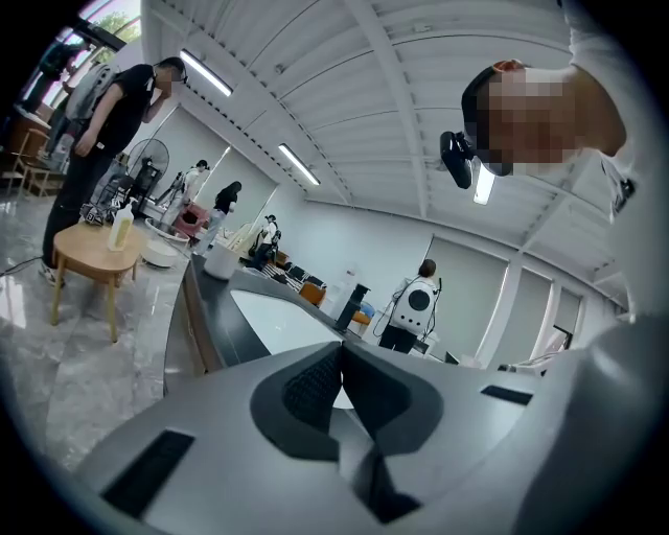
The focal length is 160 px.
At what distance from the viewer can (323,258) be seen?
389.5 cm

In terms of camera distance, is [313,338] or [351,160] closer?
[313,338]

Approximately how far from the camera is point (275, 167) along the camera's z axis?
3.896 metres

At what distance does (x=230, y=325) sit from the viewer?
0.241 m

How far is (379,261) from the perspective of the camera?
321.6 centimetres

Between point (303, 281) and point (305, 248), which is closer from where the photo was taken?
point (303, 281)

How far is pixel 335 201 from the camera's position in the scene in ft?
13.462

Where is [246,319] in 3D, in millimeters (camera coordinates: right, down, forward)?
(-188, 110, 290)

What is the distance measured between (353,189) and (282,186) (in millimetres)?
2263

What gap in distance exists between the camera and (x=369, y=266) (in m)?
3.292

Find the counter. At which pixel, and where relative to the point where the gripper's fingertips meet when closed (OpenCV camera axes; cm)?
(209, 315), offset (-23.7, 3.5, 12.0)

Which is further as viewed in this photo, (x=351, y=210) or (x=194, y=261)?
(x=351, y=210)

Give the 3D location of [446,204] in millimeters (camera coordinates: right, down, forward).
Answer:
(1914, -1085, 2348)

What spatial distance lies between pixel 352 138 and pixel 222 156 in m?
3.261

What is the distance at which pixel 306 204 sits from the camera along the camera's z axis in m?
4.821

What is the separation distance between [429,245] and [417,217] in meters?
0.583

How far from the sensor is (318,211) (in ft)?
14.639

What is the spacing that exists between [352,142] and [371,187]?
3.608 ft
